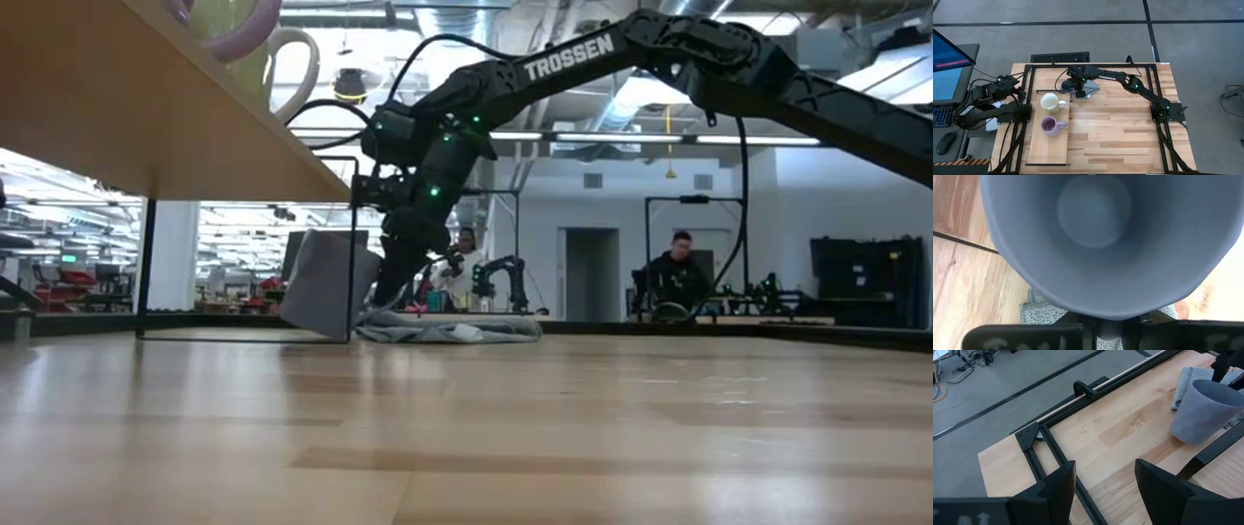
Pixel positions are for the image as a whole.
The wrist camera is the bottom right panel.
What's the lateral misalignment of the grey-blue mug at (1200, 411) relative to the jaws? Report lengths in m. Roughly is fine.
0.16 metres to the right
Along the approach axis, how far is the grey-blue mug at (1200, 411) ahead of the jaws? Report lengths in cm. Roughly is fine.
15 centimetres
